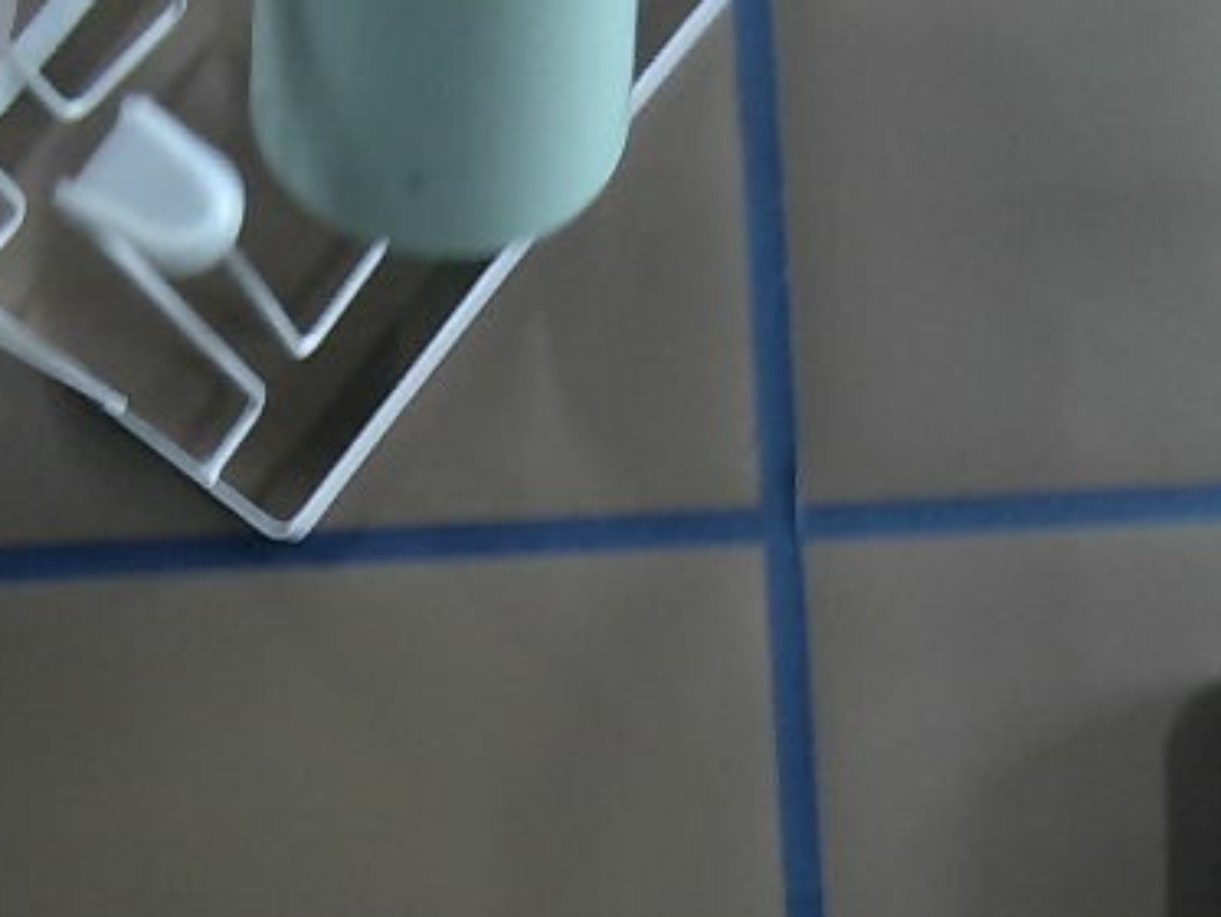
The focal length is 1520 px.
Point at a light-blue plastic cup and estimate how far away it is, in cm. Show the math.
Pixel: (440, 86)
Endpoints: (253, 75), (630, 75)
Apparent size = 630 - 253 = 377 px
Actual size ≈ 6.7 cm
Distance = focal length · actual size / apparent size = 1520 · 6.7 / 377 = 27.0 cm
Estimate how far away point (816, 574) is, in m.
0.383
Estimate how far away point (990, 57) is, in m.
0.385
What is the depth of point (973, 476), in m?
0.383
